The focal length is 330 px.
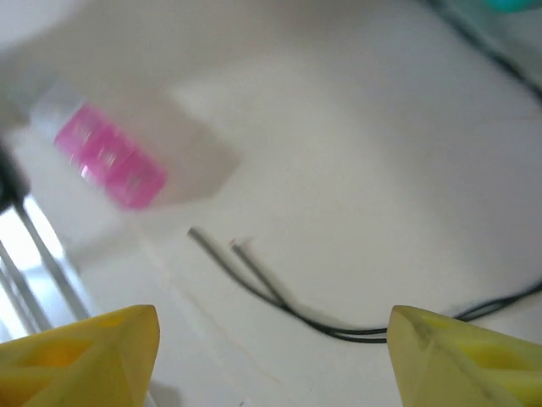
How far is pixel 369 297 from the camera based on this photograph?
239 millimetres

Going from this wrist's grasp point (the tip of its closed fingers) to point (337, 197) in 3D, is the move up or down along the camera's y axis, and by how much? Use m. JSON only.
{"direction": "up", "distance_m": 0.038}

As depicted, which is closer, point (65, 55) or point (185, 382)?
point (185, 382)

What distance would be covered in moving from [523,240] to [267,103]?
0.213m

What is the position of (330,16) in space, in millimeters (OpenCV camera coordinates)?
(50, -151, 268)

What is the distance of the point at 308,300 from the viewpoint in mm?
242

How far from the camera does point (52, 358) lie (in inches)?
2.83

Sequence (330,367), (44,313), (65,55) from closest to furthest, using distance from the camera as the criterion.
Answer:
(330,367)
(44,313)
(65,55)

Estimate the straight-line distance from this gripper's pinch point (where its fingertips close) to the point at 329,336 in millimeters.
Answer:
162

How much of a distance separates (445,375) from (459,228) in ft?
0.662

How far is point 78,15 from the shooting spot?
29.0 centimetres

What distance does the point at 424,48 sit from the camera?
0.257 m

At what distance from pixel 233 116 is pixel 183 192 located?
0.072 meters

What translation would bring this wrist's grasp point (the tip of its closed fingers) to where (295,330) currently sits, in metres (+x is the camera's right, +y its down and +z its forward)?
(0.018, 0.058, 0.147)

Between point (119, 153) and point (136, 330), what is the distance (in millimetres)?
200

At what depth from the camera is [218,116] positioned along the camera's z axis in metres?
0.266

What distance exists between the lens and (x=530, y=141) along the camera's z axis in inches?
9.52

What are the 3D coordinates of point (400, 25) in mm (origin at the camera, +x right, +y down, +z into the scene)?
(104, -141, 261)

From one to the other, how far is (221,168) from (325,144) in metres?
0.083

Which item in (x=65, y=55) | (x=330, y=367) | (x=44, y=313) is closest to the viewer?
(x=330, y=367)

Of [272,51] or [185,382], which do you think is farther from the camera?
[272,51]

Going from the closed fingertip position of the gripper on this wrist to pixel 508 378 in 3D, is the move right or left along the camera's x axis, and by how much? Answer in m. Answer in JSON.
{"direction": "right", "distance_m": 0.041}

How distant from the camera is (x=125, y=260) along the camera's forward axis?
25.9 cm

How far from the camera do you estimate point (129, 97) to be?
27.5cm

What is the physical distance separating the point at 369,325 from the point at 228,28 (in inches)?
10.15

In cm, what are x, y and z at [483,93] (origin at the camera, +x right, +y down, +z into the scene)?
(16.2, -8.3, 24.9)

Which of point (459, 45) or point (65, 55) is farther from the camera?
point (65, 55)
